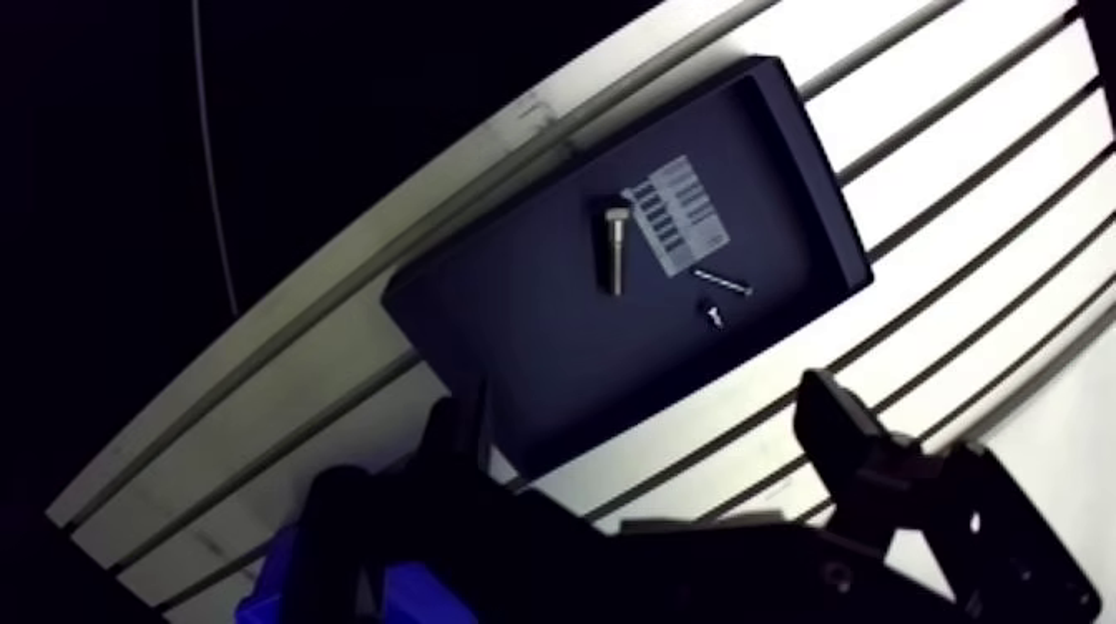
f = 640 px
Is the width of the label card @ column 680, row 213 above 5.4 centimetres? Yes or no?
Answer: no
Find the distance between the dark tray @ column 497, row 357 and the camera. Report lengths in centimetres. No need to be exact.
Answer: 33
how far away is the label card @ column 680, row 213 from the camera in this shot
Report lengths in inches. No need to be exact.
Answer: 12
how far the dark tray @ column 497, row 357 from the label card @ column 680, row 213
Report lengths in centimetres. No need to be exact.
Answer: 12
